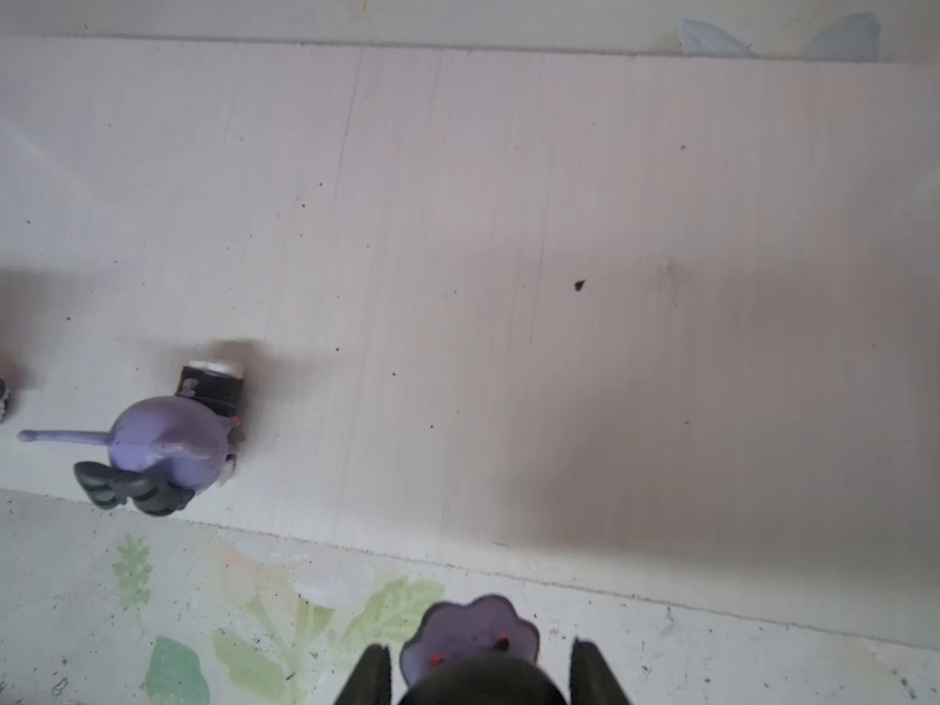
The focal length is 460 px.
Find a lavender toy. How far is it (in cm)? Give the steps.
Position in the image: (169, 444)
Opposite edges: (130, 405), (173, 511)
Apparent span = sqrt((173 - 130)^2 + (511 - 405)^2) = 114 px
Actual span: about 3.6 cm
Depth = focal length * actual span / apparent span = 460 * 3.6 / 114 = 14.5 cm
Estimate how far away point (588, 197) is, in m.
0.18
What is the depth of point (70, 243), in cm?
20.3
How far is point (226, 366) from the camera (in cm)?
17.1
